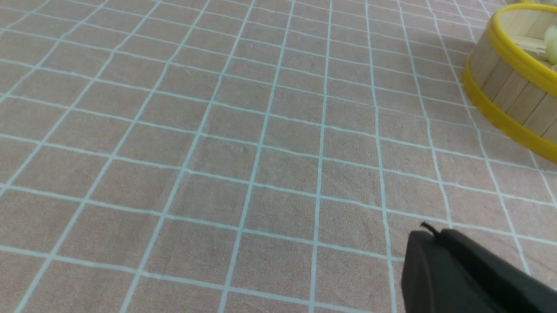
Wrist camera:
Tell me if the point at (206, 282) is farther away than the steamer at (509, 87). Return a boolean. False
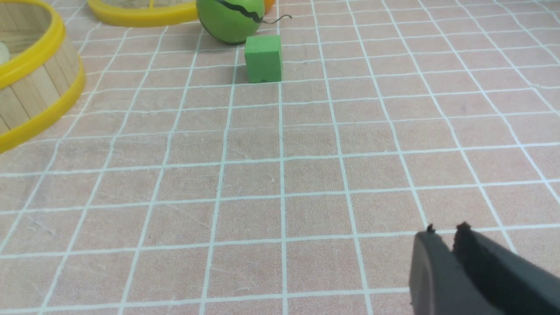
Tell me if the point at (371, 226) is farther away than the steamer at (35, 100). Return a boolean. False
